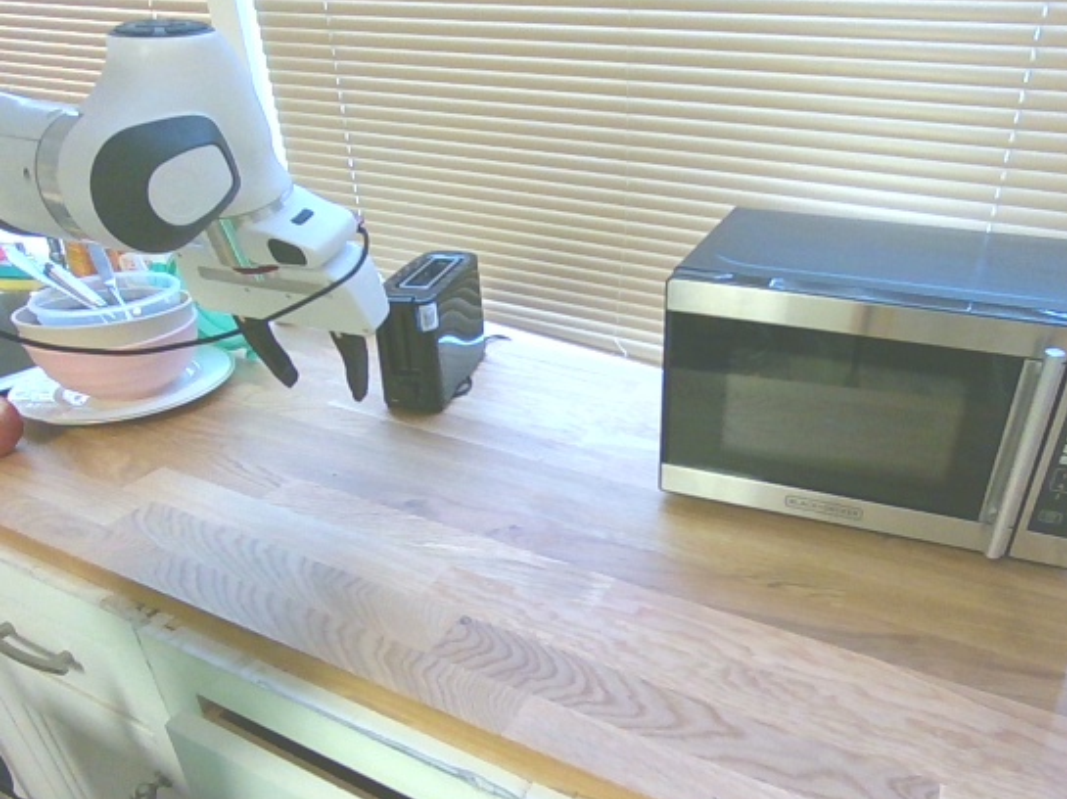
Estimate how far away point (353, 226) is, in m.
0.656
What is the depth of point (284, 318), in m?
0.710
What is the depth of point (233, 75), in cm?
56.8
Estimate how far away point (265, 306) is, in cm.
70.7
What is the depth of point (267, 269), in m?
0.661
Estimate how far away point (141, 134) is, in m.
0.508
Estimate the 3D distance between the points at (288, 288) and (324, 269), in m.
0.064
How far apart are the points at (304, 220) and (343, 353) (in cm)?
13.5
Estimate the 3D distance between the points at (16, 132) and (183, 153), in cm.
10.6
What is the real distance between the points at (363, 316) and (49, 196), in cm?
22.6
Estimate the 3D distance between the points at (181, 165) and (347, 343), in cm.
21.7
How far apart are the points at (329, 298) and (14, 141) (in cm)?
22.9
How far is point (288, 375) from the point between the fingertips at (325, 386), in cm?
4.1
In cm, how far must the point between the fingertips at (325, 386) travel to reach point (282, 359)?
4.9
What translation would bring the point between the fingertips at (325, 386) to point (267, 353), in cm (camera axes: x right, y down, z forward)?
-4.8, -3.1, -2.6
